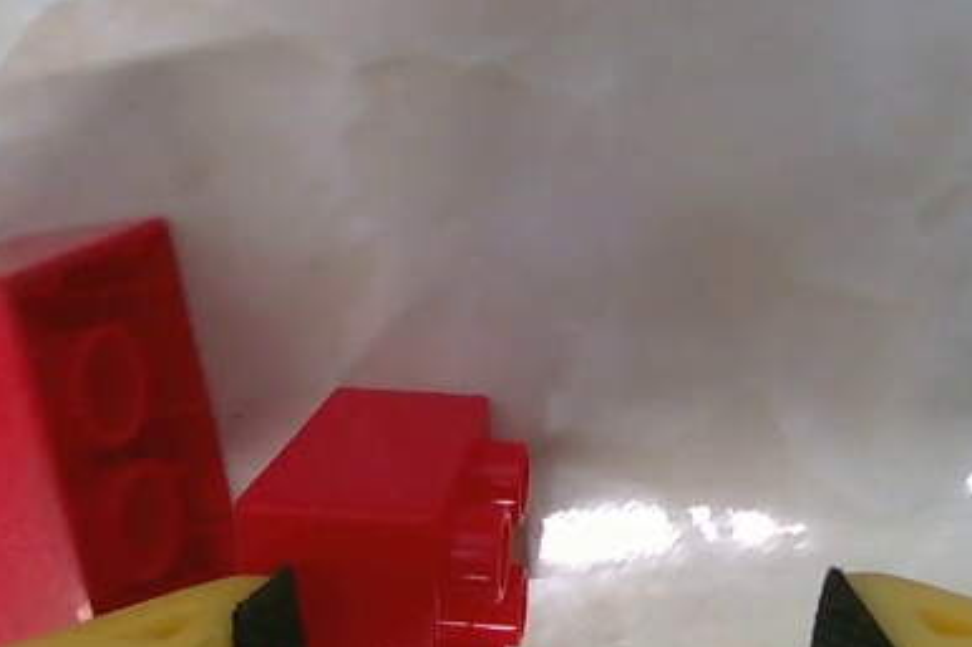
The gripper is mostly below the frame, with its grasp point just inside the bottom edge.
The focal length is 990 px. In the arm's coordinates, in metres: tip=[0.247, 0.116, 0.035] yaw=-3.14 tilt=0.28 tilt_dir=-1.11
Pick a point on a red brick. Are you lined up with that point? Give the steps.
Red brick: pixel (373, 615)
Where the gripper would land: (586, 487)
Offset right in the image ≈ -0.018 m
Offset up in the image ≈ -0.001 m
Image right, in the arm's axes = (cos(yaw), sin(yaw)) = (cos(-3.14), sin(-3.14)) = (-1.000, -0.002)
Image up, in the arm's axes = (-sin(yaw), cos(yaw)) = (0.002, -1.000)
Move = offset right × image right + offset up × image up = -0.018 × (-1.000, -0.002) + (-0.001) × (0.002, -1.000) = (0.018, 0.001) m
New position = tip + move = (0.247, 0.116) + (0.018, 0.001) = (0.265, 0.117) m
Distance to move = √(0.018² + 0.001²) = 0.018 m
Lined up (within 0.02 m)? 0.018 < 0.02, so yes
